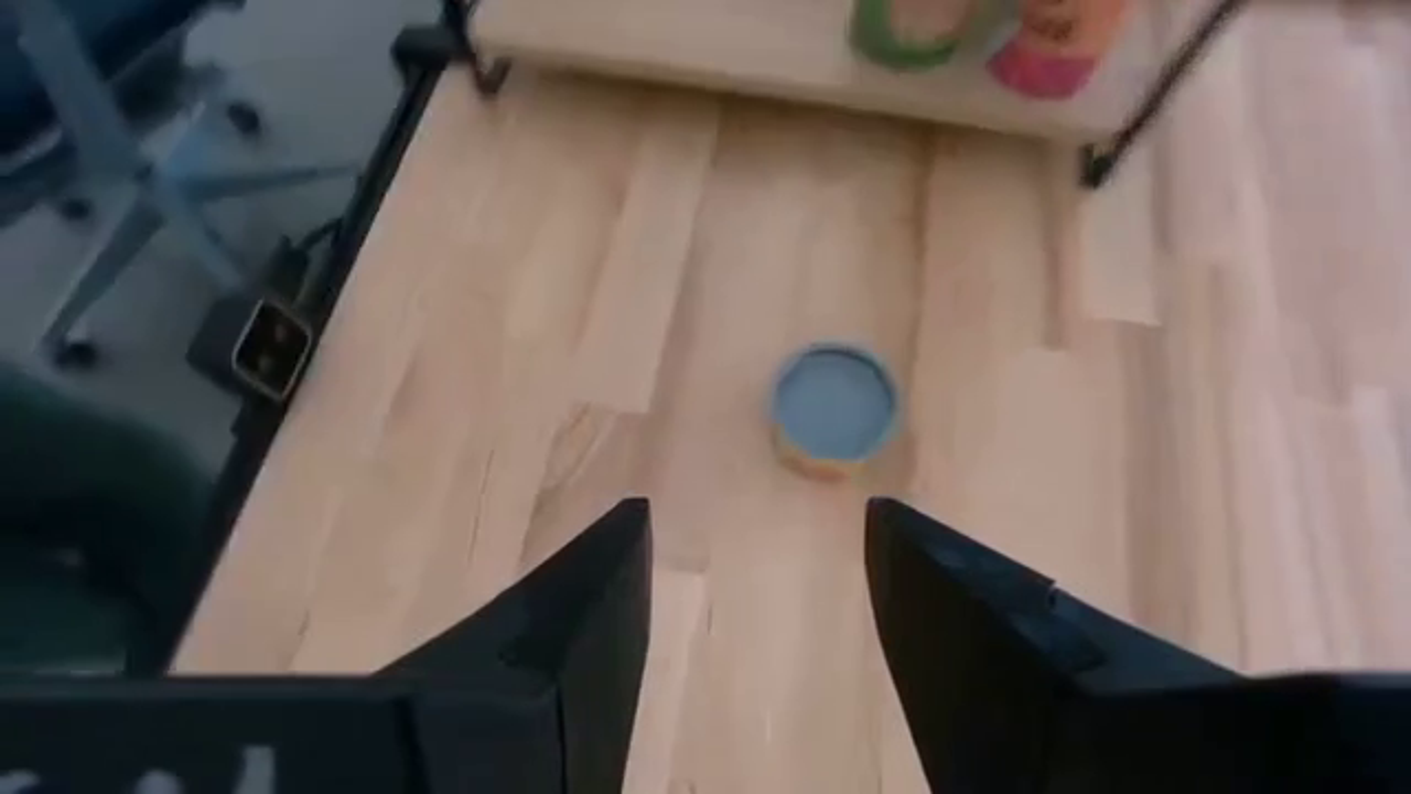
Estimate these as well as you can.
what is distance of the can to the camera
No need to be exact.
0.37 m.
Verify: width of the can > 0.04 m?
Yes.
